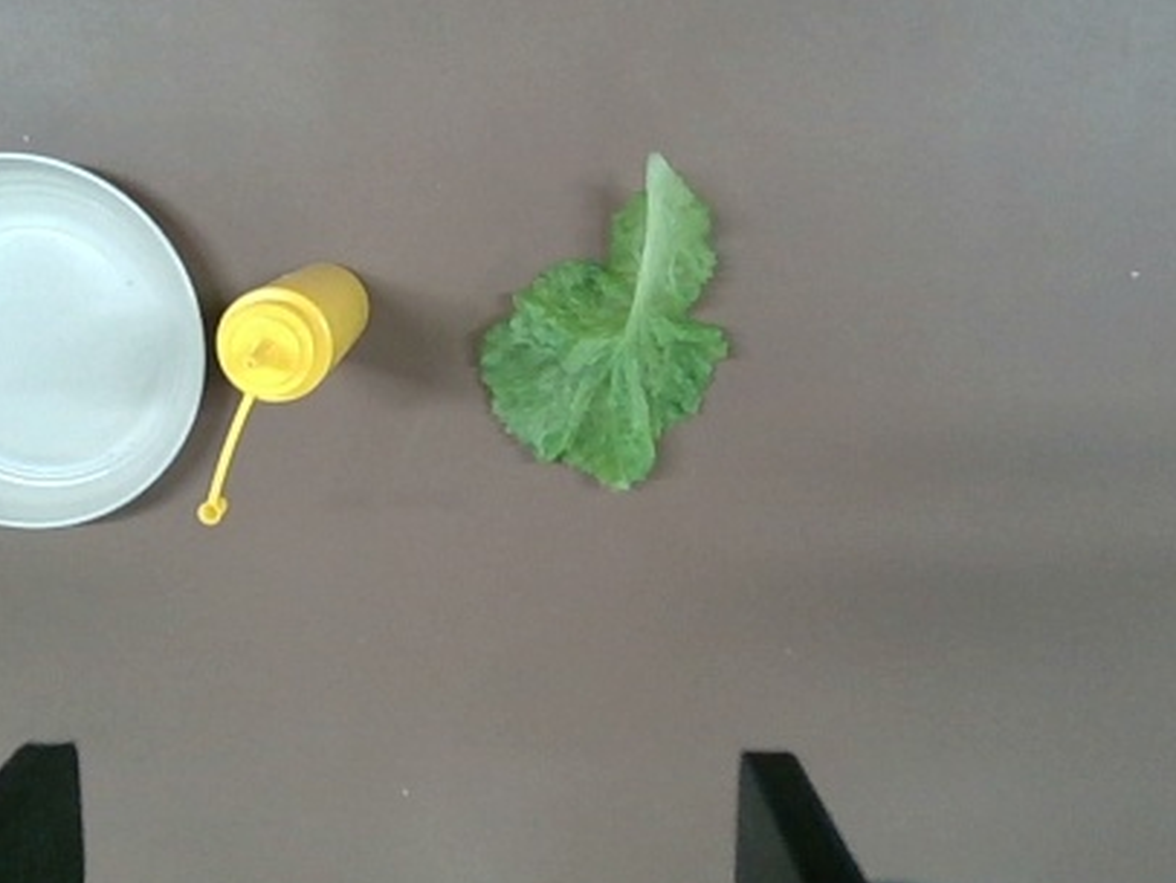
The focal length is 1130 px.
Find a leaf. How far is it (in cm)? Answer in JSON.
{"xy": [598, 363], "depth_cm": 57.7}
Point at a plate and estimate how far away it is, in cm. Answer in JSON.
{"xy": [18, 328], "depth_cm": 59.9}
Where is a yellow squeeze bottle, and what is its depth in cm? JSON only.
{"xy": [285, 334], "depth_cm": 44.6}
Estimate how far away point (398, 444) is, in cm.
60.9
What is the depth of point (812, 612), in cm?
61.7
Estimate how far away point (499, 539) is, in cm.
61.6
